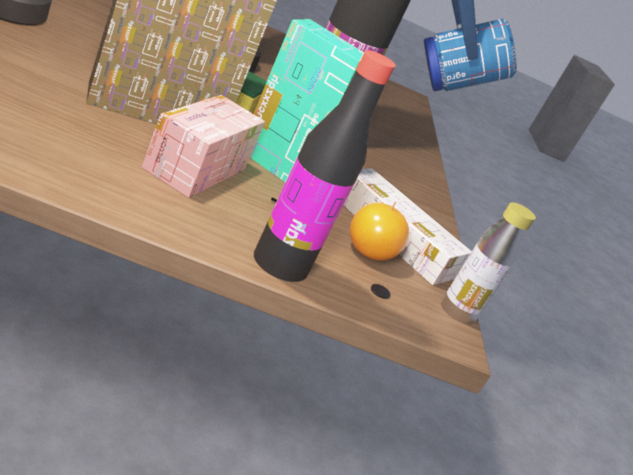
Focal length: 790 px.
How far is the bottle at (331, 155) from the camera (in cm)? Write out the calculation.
Actual span ≈ 23.5 cm
Endpoints: (272, 275), (382, 55)
Span in pixels = √((382 - 272)² + (275 - 55)²) = 246 px
Depth = focal length · actual span / span in pixels = 790 · 23.5 / 246 = 75.5 cm
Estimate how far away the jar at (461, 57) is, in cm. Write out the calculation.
Actual span ≈ 12.5 cm
Endpoints: (427, 65), (513, 46)
Span in pixels = √((513 - 427)² + (65 - 46)²) = 88 px
Depth = focal length · actual span / span in pixels = 790 · 12.5 / 88 = 112.2 cm
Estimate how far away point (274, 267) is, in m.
0.77
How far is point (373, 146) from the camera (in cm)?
118.1
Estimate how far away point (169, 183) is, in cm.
83.2
